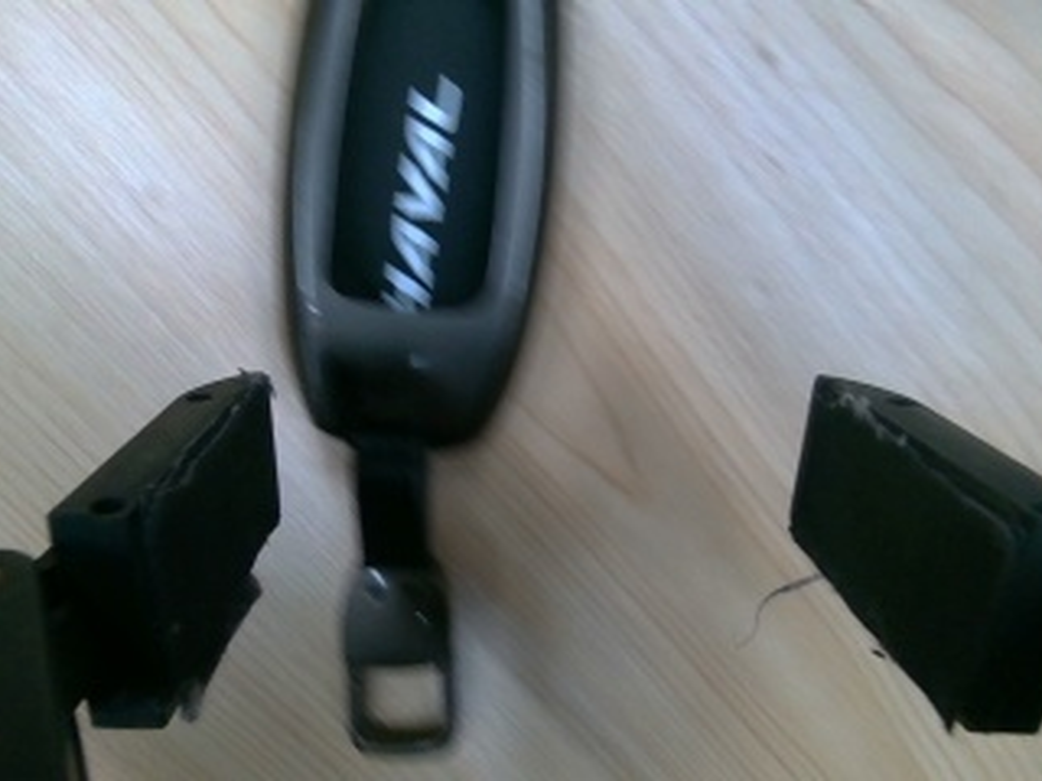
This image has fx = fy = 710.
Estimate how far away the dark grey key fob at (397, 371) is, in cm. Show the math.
Actual size ≈ 3.1 cm
Edge pixels: (297, 365), (505, 378)
Size in pixels = √((505 - 297)² + (378 - 365)²) = 208 px
Distance from the camera = focal length · actual size / size in pixels = 710 · 3.1 / 208 = 10.6 cm
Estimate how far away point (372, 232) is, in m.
0.10
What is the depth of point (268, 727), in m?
0.14
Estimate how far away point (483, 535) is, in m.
0.13
